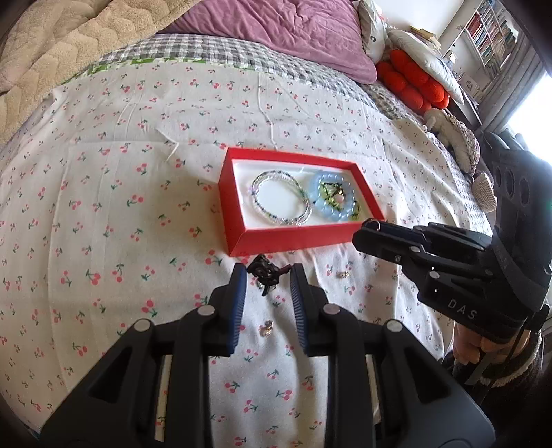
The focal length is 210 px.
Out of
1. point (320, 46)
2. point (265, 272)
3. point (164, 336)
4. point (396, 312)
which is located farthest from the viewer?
point (320, 46)

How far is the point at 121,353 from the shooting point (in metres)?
0.048

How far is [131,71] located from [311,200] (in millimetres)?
359

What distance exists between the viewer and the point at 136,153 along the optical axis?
8.31 inches

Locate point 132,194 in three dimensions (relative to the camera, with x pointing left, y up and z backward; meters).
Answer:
(0.139, 0.023, -0.188)

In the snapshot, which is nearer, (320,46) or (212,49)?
(212,49)

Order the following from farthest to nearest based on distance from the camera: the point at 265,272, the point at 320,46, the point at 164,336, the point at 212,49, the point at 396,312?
the point at 320,46 > the point at 212,49 > the point at 396,312 > the point at 265,272 > the point at 164,336

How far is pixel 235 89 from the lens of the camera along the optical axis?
323 mm

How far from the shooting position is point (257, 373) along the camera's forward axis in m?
0.152

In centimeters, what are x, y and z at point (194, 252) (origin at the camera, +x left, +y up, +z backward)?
(6.6, -3.3, -18.6)

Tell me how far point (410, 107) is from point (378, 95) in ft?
0.919

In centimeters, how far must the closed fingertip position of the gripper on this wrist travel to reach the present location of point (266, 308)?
8.0

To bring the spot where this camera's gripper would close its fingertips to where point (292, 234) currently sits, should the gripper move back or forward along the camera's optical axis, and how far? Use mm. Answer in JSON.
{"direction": "forward", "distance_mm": 54}

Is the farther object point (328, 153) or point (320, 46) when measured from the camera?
point (320, 46)

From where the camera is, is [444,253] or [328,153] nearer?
[444,253]

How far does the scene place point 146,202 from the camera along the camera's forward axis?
190 mm

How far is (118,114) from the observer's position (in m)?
0.214

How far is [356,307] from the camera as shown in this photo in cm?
22.4

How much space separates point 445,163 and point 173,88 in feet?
2.356

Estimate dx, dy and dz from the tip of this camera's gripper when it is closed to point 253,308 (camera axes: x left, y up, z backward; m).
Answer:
(0.012, -0.051, -0.055)

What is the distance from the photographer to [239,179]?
0.667ft

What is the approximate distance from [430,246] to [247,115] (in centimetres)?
28.9

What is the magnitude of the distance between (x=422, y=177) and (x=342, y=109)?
26.4cm

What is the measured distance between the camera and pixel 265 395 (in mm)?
142

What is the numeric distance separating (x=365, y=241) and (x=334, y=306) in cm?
8.0

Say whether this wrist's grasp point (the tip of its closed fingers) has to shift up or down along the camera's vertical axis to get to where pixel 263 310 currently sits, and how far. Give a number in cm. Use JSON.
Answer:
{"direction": "down", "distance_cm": 5.4}

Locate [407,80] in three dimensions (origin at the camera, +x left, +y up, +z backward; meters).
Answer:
(-0.643, 0.625, -0.659)
